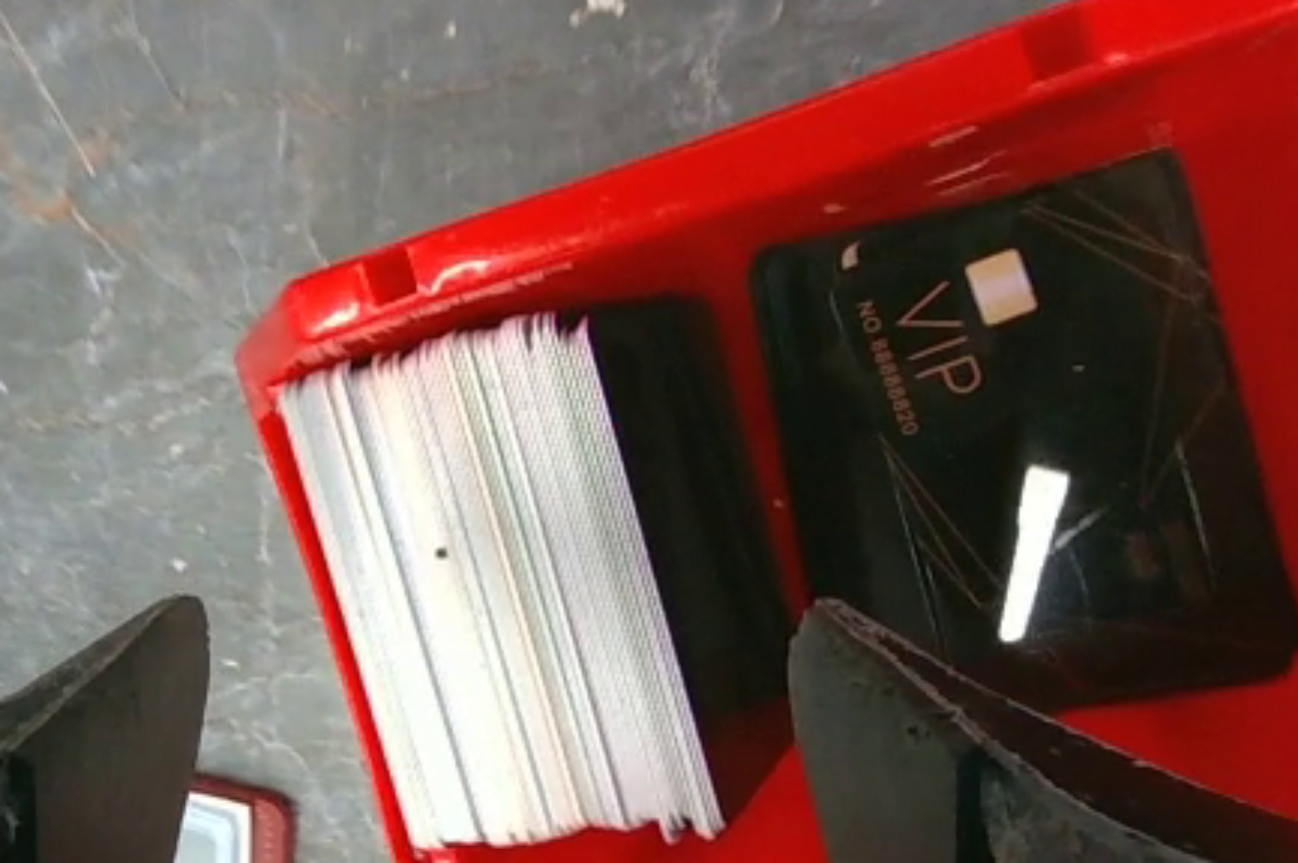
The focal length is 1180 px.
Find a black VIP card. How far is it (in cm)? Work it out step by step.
Pixel: (1026, 474)
Edges: (958, 212), (1081, 703)
Apparent size = √((1081 - 958)² + (703 - 212)²) = 506 px
Actual size ≈ 8.8 cm
Depth = focal length · actual size / apparent size = 1180 · 8.8 / 506 = 20.5 cm
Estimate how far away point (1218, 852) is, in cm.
7.0
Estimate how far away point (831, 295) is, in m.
0.207
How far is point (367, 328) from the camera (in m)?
0.172
